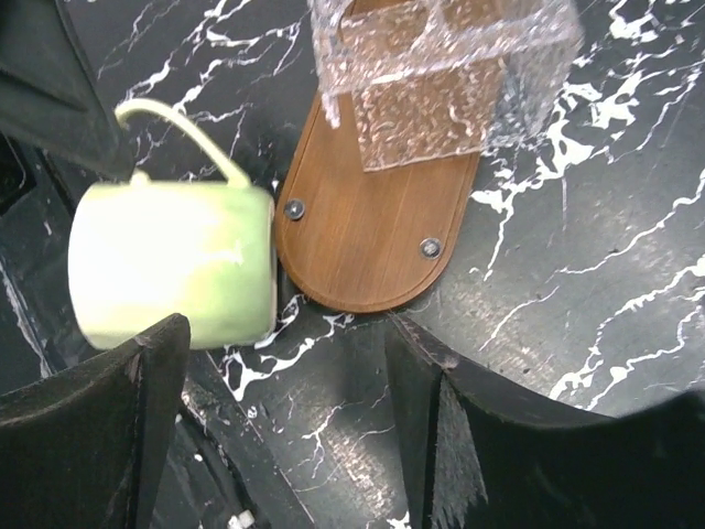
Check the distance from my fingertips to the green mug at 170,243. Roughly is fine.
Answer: 9 cm.
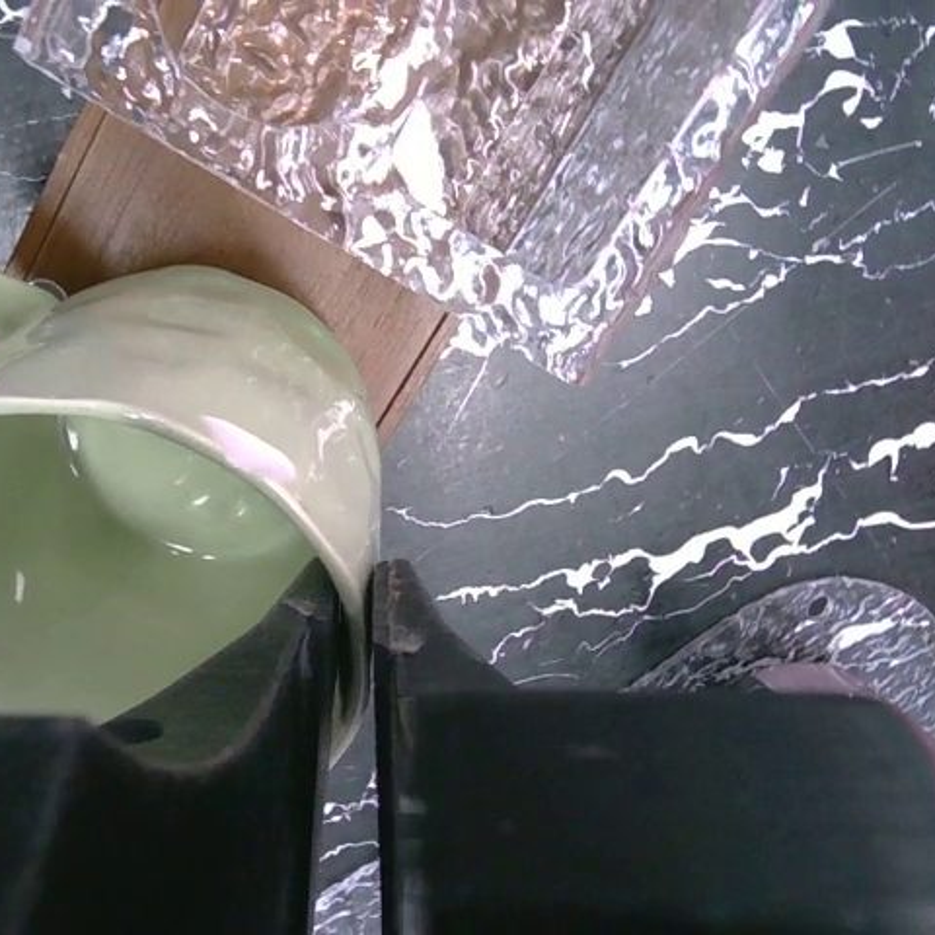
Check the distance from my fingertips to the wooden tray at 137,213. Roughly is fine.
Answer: 11 cm.
